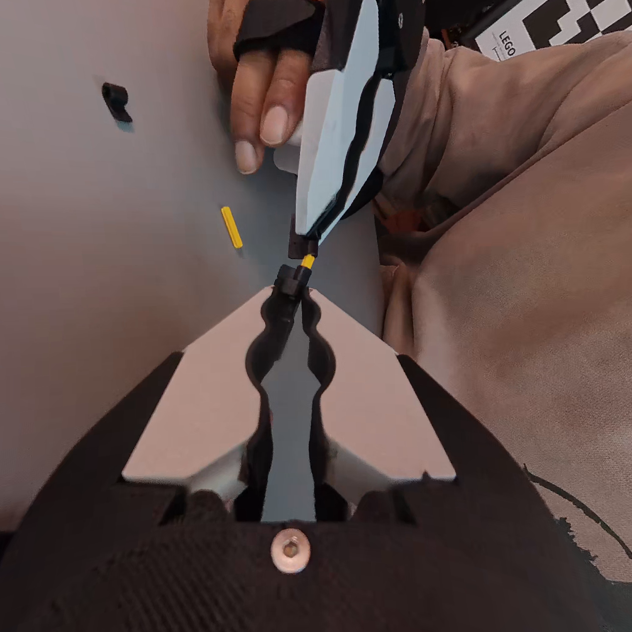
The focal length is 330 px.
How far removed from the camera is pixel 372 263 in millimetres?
341

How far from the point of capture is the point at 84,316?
112 millimetres

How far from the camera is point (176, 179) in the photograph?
0.165 metres

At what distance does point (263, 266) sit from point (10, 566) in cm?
16.9

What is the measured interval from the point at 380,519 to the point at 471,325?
0.833 ft

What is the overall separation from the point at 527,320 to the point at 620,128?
0.528ft

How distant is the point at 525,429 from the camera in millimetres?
240

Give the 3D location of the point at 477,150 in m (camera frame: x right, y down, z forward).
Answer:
(0.166, -0.172, 0.366)

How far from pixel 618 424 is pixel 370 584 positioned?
0.250 metres

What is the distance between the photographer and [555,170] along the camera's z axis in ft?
0.966

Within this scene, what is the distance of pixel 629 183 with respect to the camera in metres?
0.258

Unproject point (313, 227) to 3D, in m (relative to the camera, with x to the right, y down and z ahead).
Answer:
(-0.002, -0.041, 0.157)

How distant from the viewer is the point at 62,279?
4.33 inches

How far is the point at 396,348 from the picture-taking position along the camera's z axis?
0.973 ft

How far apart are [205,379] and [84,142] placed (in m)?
0.119

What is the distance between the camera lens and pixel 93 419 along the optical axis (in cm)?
10.5

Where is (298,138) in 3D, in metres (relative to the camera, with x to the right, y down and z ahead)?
(-0.009, -0.083, 0.158)

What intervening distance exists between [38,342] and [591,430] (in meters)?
0.297
